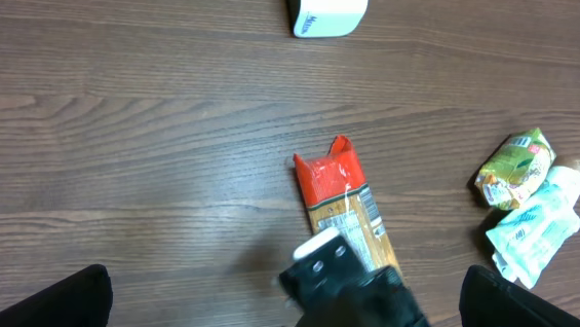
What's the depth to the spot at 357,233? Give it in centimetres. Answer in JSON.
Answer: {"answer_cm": 40}
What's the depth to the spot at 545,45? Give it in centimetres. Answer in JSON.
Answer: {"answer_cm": 58}
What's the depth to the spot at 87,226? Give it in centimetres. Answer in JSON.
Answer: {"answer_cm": 34}
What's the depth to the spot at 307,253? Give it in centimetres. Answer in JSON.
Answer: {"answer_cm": 24}
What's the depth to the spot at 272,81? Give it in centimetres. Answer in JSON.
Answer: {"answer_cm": 42}
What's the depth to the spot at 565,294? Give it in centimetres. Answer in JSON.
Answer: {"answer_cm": 50}
